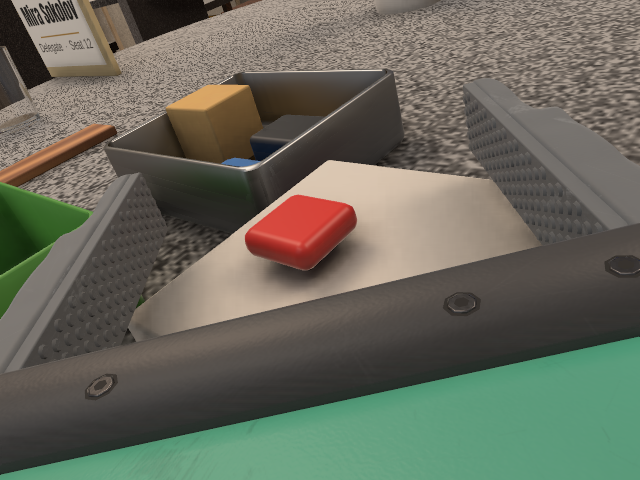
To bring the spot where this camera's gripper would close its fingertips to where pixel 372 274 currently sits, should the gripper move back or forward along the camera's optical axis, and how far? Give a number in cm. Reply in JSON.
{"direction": "back", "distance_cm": 2.7}

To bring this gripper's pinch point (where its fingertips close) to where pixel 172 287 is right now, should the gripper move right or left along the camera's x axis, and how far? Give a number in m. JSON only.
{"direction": "left", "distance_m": 0.045}

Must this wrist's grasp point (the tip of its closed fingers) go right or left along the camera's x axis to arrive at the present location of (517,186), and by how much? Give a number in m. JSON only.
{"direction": "right", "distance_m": 0.056}

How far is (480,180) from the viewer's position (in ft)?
0.608

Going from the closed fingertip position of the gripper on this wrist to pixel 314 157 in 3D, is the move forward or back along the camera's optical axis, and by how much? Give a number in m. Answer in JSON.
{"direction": "forward", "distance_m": 0.117}

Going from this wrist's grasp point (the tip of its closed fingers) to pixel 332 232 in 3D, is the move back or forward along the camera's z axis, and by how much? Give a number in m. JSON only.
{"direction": "back", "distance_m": 0.025}

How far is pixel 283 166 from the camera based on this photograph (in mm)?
284

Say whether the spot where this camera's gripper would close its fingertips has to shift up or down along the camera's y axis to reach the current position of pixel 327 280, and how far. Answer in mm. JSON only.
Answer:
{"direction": "down", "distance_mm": 39}

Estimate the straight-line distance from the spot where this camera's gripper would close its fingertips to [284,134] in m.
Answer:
0.166

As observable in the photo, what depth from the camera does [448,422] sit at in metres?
0.054

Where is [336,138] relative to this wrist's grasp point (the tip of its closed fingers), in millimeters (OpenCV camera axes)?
(14, -32, 128)

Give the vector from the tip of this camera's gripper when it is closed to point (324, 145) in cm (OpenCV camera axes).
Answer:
(0.7, -2.7, 12.1)

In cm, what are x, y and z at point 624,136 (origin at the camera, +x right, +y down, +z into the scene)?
(17.3, -5.9, 30.2)

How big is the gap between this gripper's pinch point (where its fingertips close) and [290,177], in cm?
10.6

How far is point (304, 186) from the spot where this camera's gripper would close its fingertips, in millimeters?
33

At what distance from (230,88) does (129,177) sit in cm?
23.1

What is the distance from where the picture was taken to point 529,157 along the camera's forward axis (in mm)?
123

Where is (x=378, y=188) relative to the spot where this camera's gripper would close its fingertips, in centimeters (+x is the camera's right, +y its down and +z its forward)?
(2.7, 0.8, 1.5)

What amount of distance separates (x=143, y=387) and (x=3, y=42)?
5.510ft

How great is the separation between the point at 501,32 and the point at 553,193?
0.468m
